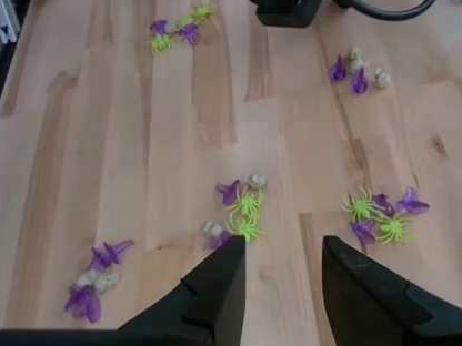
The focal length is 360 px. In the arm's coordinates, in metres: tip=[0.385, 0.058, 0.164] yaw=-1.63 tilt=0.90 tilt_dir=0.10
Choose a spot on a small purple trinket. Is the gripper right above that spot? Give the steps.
Small purple trinket: at (339, 73)
Where the gripper would land: (318, 338)
Offset right in the image ≈ 0.041 m
Offset up in the image ≈ 0.244 m
Image right, in the arm's axes = (cos(yaw), sin(yaw)) = (cos(-1.63), sin(-1.63)) = (-0.059, -0.998)
Image up, in the arm's axes = (-sin(yaw), cos(yaw)) = (0.998, -0.059)
Move = offset right · image right + offset up · image up = 0.041 · (-0.059, -0.998) + 0.244 · (0.998, -0.059) = (0.241, -0.055) m
Target = tip + move = (0.385, 0.058) + (0.241, -0.055) = (0.626, 0.003) m
Length of the move = √(0.241² + (-0.055)²) = 0.247 m
Lined up (within 0.02 m)? 0.247 ≥ 0.02, so no
